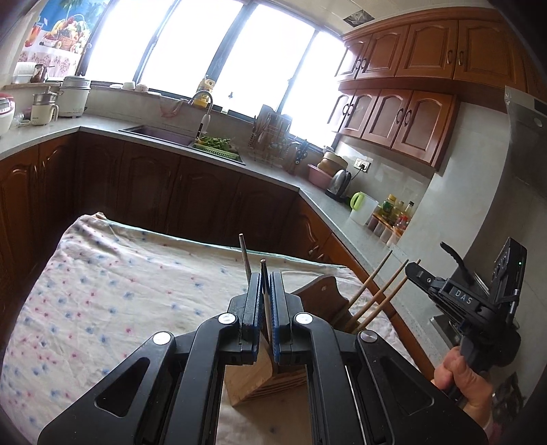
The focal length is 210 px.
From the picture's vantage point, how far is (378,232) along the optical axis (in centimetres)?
102.5

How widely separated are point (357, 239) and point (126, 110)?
1.81 metres

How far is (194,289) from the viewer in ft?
1.15

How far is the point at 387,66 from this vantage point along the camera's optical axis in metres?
0.84

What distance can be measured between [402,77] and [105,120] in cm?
192.6

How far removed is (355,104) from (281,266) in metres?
1.43

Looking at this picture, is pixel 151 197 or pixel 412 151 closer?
pixel 412 151

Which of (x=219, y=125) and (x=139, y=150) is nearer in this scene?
(x=139, y=150)

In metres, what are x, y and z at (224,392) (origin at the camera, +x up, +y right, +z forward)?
(-0.218, -0.050, 0.207)

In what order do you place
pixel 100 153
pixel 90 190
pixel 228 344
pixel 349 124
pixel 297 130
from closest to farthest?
1. pixel 228 344
2. pixel 100 153
3. pixel 90 190
4. pixel 349 124
5. pixel 297 130

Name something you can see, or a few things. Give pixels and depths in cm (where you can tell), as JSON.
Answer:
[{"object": "wooden utensil holder", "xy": [253, 376], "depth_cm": 16.3}, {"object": "dish rack", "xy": [269, 136], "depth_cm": 143.3}, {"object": "thin metal chopstick", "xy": [264, 284]}, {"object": "sink", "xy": [160, 134]}, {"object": "cloth-covered table", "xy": [102, 291], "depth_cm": 24.8}, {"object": "kettle", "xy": [339, 182], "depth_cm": 136.9}]

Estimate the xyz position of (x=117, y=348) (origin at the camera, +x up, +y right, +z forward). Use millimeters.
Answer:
(-161, -188, 190)

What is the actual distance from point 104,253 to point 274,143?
136.6 cm

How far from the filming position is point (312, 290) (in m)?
0.20

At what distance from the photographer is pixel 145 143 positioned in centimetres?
94.3

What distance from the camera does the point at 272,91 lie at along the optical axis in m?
1.59

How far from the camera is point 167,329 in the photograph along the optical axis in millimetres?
256

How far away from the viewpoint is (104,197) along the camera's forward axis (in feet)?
3.35
